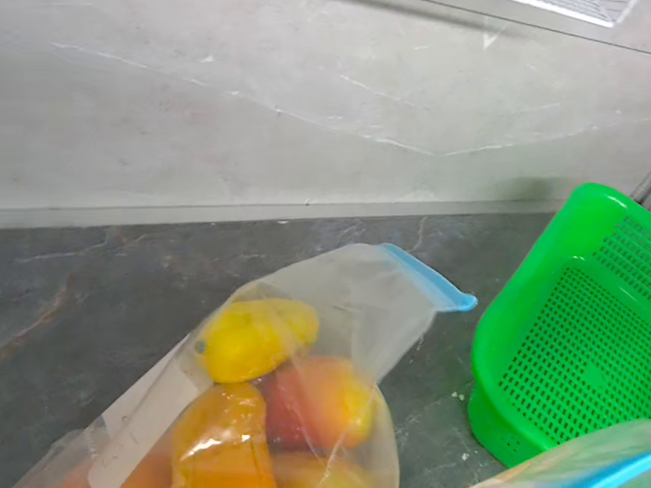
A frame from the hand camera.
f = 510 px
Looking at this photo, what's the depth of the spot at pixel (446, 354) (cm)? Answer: Roughly 48.3 centimetres from the viewpoint.
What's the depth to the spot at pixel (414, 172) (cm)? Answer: About 60.1 centimetres from the camera.
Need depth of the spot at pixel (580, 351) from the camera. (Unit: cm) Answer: Estimated at 50.6 centimetres.
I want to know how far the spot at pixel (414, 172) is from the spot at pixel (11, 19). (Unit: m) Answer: About 0.367 metres, straight-line.
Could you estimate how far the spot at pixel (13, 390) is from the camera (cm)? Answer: Roughly 40.5 centimetres from the viewpoint.
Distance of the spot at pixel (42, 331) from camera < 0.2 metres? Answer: No
